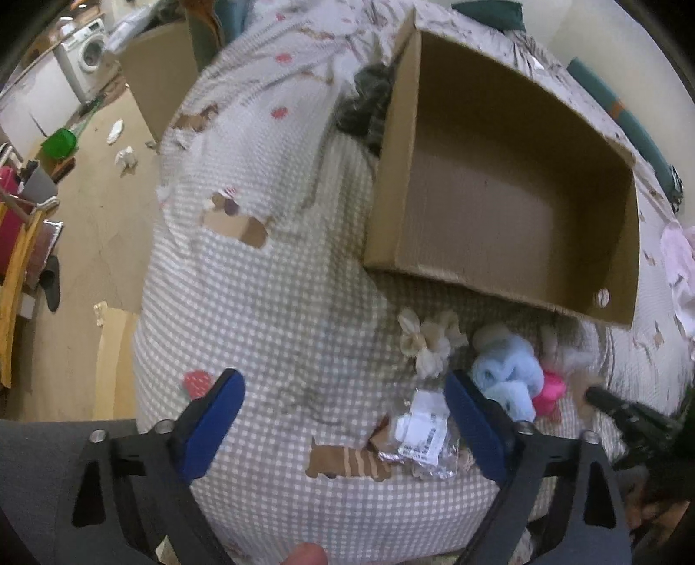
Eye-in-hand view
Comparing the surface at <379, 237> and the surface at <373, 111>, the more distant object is the surface at <373, 111>.
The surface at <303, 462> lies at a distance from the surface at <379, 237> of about 16 cm.
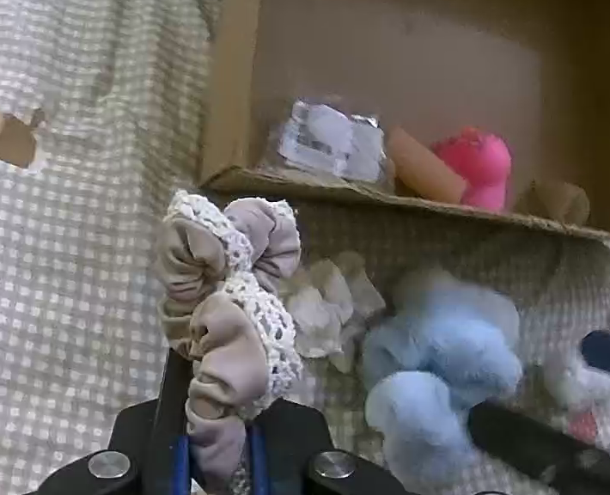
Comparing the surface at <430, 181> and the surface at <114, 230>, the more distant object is the surface at <430, 181>.
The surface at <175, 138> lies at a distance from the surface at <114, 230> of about 6 cm.
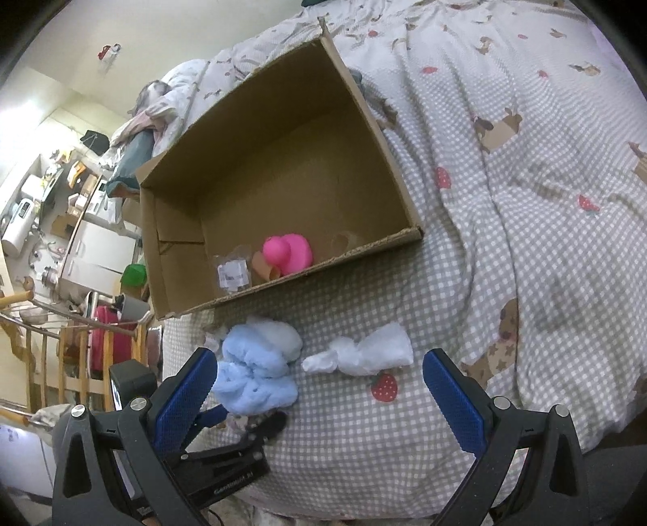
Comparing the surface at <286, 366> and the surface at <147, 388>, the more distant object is the surface at <286, 366>.
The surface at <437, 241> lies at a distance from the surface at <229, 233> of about 26 cm.
